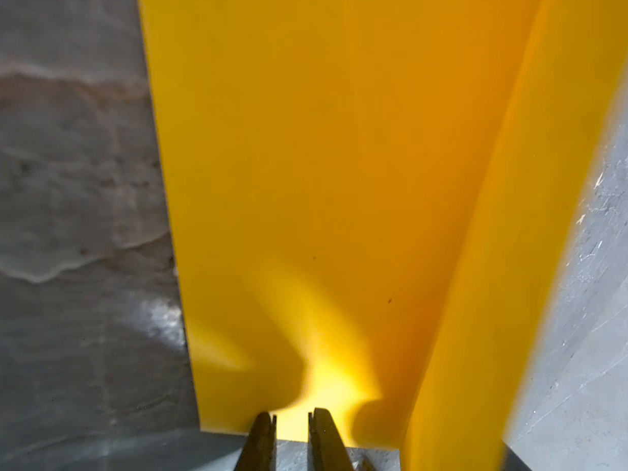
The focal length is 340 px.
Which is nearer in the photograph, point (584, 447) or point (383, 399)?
point (383, 399)

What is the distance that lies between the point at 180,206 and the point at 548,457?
0.825 metres

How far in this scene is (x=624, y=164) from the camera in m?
0.235

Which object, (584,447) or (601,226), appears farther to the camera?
(584,447)

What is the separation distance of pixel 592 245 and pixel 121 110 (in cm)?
34.5

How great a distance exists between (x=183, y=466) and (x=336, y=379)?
1.74 inches

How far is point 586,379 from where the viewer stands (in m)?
0.635

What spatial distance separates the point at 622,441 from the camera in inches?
23.33

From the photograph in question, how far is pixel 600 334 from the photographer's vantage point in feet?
2.088

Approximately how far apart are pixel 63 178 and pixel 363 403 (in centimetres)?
10.2

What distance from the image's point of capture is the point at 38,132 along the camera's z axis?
0.038 m

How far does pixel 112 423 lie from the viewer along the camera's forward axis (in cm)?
6.2

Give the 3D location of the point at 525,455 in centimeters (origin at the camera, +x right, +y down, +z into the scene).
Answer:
(39.0, 38.3, 66.1)

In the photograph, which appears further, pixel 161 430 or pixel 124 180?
pixel 161 430

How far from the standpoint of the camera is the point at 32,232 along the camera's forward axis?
4.2 centimetres

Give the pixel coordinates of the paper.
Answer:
[307, 160]

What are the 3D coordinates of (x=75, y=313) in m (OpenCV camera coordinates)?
(-0.036, 0.011, 0.049)

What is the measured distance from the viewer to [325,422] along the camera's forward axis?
0.086 meters
